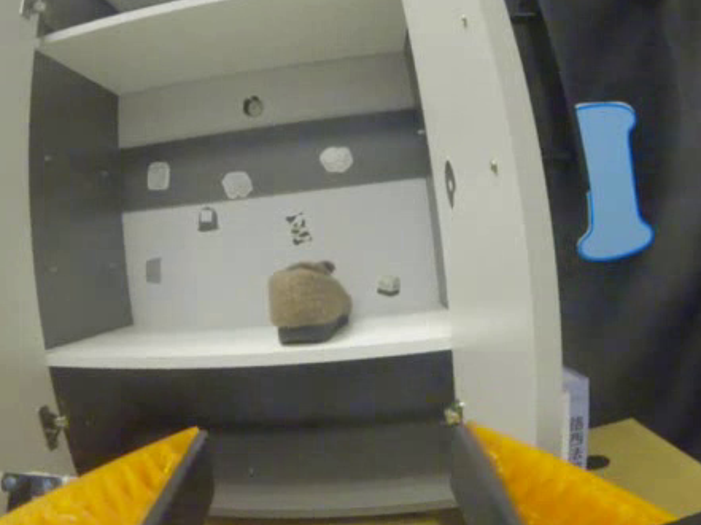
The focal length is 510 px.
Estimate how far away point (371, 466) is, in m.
0.542
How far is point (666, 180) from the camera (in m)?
0.803
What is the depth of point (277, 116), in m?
0.807
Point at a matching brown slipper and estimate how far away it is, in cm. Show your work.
Location: (310, 299)
Endpoints: (267, 306), (350, 299)
Span in the image = √((350 − 267)² + (306 − 299)²) = 83 px
Real span ≈ 9.1 cm
Distance = focal length × real span / span in the image = 510 × 9.1 / 83 = 55.9 cm
